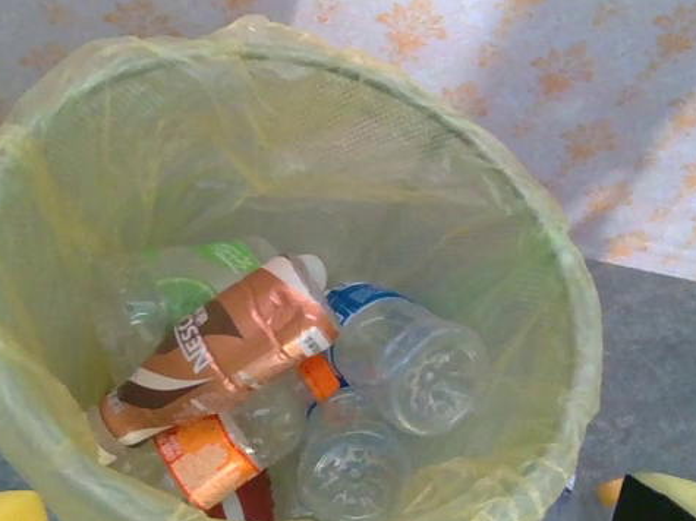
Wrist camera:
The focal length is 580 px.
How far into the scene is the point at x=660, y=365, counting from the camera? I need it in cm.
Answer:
Relative to the camera, the point at x=660, y=365 sits at a depth of 66.1 cm.
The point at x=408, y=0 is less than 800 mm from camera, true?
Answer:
Yes.
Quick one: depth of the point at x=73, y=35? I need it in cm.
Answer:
The point at x=73, y=35 has a depth from the camera of 48.2 cm.
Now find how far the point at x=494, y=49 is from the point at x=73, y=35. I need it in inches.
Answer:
Going straight from the point at x=73, y=35 to the point at x=494, y=49 covers 13.9 in.
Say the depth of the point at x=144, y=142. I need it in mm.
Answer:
The camera is separated from the point at x=144, y=142 by 302 mm.
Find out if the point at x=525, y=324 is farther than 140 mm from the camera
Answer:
Yes.
